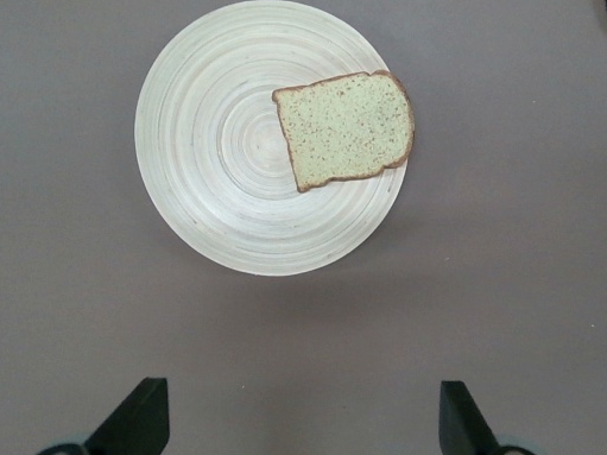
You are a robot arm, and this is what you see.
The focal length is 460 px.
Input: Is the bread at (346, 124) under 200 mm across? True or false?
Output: True
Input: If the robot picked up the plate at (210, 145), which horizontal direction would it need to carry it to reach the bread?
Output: Right
